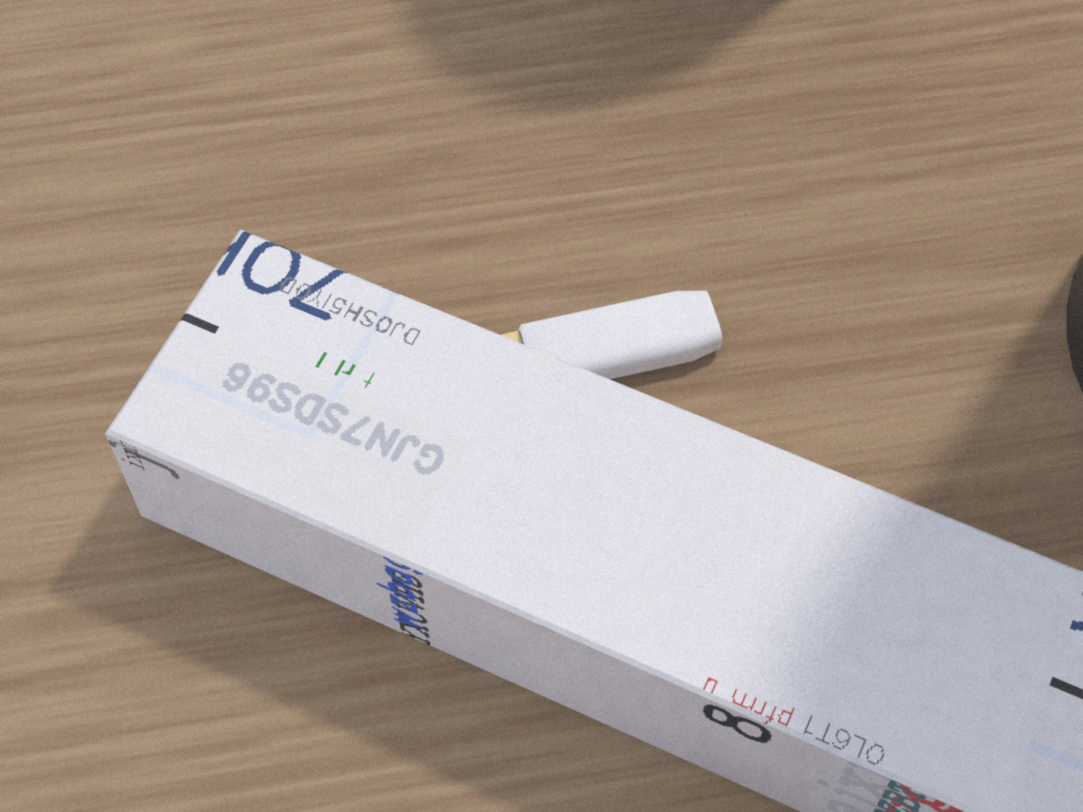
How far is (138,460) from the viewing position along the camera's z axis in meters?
0.332

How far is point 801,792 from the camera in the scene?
0.322 m

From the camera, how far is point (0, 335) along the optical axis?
1.243 ft

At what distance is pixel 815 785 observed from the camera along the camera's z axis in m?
0.316

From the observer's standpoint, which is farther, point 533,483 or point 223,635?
point 223,635

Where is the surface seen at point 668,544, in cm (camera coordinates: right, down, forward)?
(2.2, 2.4, 31.7)

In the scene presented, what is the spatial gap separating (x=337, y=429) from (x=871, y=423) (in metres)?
0.110

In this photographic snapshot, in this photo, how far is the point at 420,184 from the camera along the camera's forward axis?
15.63 inches

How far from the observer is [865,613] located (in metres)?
0.311

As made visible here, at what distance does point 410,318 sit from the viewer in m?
0.339

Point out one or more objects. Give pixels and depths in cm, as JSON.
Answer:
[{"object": "plug", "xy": [629, 334], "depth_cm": 36.9}]

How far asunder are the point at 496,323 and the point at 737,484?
78mm

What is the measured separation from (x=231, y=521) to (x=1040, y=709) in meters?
0.145

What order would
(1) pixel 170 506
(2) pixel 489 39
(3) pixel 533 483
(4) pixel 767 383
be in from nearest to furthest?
1. (3) pixel 533 483
2. (1) pixel 170 506
3. (4) pixel 767 383
4. (2) pixel 489 39

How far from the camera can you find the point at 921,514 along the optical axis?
1.050 ft

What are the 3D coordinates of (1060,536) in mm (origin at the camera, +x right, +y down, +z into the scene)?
(100, 25, 357)

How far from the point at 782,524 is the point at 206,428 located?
103mm

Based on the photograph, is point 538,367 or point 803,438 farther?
point 803,438
